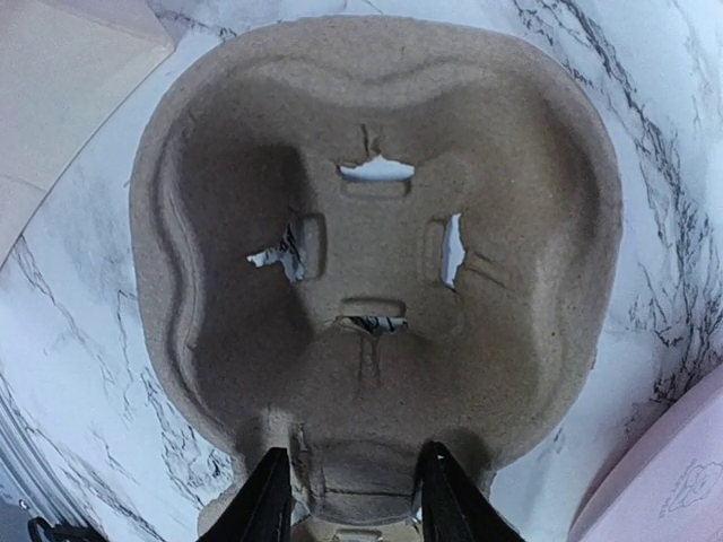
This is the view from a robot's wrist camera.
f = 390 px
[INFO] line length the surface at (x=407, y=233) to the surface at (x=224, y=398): 6.6cm
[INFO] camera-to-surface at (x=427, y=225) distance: 10.9cm
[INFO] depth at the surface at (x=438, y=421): 8.9cm
